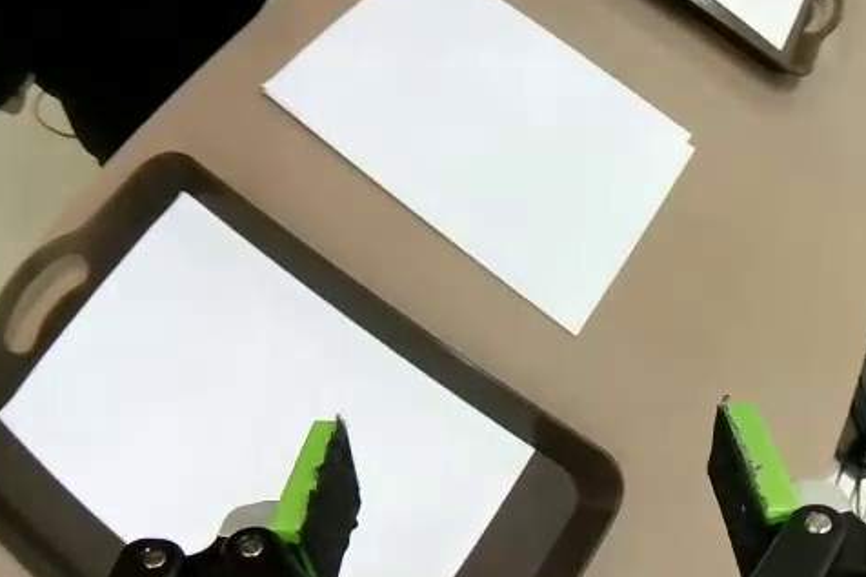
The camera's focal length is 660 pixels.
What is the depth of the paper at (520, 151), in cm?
53.3
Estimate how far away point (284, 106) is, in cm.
47.1
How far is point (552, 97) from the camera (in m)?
0.539
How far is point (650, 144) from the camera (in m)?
0.547
